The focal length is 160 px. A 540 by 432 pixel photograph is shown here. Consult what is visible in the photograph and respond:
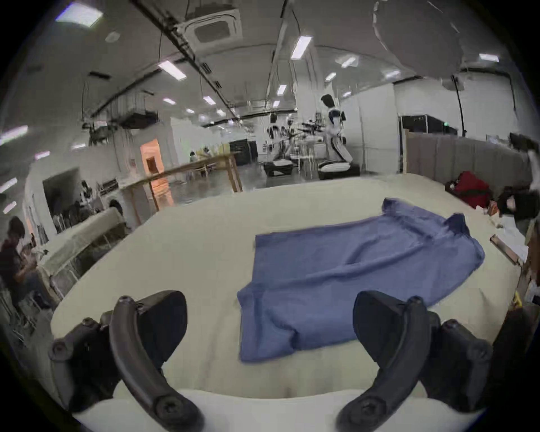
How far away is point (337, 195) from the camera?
73.4cm

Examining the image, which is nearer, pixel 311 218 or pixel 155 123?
pixel 311 218

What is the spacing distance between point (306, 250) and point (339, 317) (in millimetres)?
192

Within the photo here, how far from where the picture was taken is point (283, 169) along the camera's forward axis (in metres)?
3.644

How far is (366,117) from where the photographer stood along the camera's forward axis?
239.4cm

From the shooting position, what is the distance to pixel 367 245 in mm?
344

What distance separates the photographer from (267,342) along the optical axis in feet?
0.614

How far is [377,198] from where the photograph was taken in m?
0.622

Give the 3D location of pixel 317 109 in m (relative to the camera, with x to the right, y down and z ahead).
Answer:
(1.684, -3.816, 4.699)

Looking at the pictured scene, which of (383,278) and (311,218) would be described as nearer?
(383,278)

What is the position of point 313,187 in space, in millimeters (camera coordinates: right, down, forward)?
(255, -170, 907)

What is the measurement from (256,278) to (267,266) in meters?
0.040

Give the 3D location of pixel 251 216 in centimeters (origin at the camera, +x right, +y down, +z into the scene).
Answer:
(-7.5, -0.1, 65.3)

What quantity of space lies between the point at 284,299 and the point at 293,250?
146mm

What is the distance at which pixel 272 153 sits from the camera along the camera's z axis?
3.604 meters

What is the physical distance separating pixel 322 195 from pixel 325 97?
226.2cm

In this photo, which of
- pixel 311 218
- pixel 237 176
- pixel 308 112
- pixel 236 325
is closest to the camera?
pixel 236 325

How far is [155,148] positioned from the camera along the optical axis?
5.428m

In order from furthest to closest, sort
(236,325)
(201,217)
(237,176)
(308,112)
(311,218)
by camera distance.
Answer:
(308,112)
(237,176)
(201,217)
(311,218)
(236,325)

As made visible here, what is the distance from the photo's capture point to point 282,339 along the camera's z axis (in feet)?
0.619

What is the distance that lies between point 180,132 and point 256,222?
7.520 meters

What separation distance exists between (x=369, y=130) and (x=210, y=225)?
11.032 ft

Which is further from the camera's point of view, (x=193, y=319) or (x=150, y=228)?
(x=150, y=228)
